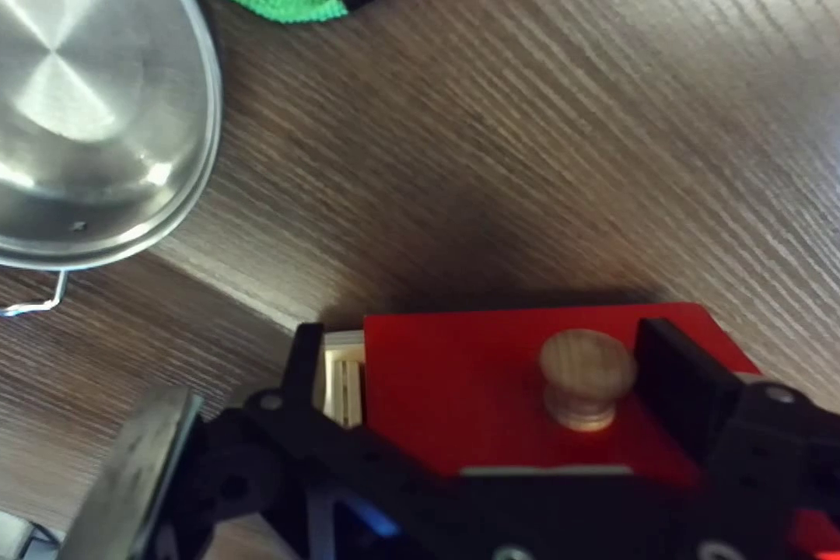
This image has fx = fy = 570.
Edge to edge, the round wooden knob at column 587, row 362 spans 2.1 cm.
